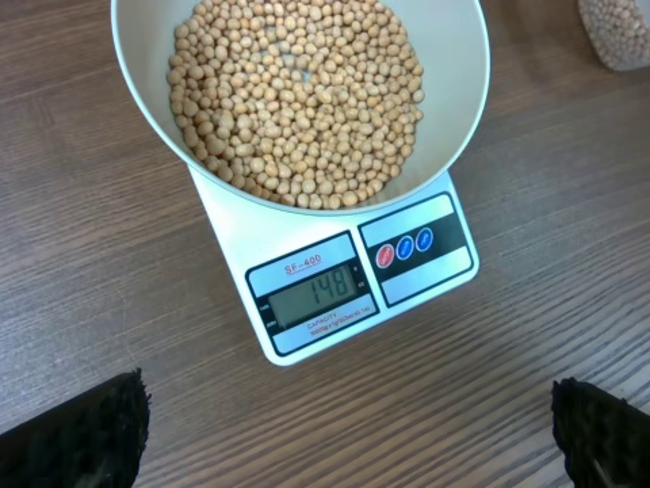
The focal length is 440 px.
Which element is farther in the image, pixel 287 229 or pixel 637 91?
pixel 637 91

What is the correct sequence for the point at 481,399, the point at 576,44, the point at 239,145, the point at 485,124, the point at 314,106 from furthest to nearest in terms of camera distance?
the point at 576,44 → the point at 485,124 → the point at 481,399 → the point at 314,106 → the point at 239,145

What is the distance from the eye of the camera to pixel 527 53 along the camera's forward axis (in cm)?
33.3

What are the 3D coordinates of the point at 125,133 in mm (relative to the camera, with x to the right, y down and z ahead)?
(-120, -67, 276)

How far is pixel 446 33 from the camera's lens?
0.763ft

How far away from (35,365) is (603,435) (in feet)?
0.90

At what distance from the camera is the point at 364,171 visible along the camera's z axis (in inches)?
9.13

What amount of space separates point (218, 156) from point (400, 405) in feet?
0.62

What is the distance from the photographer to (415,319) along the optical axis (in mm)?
292

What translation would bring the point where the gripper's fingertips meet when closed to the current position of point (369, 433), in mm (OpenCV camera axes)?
(21, 87, 183)

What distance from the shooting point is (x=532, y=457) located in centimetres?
29.4

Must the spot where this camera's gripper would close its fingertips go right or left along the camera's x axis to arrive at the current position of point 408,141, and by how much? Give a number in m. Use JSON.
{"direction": "right", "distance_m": 0.040}

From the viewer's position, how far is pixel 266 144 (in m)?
0.23

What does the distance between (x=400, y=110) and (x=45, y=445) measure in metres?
0.22

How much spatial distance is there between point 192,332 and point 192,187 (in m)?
0.09

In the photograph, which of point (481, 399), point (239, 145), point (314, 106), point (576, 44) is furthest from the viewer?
point (576, 44)

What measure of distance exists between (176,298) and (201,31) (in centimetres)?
14.9

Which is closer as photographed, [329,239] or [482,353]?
[329,239]

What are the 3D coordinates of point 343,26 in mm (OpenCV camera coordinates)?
(11, -127, 256)

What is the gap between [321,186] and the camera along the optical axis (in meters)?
0.22

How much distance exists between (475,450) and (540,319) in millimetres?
103

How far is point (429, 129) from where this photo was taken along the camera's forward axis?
237mm

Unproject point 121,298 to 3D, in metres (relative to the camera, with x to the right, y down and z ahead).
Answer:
(-0.117, 0.032, 0.264)

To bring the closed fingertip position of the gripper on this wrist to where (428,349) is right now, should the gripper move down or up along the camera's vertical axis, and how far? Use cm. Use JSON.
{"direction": "down", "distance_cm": 3.7}

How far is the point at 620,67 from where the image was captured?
13.18 inches

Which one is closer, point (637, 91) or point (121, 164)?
point (121, 164)

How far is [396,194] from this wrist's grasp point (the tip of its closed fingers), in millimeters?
132
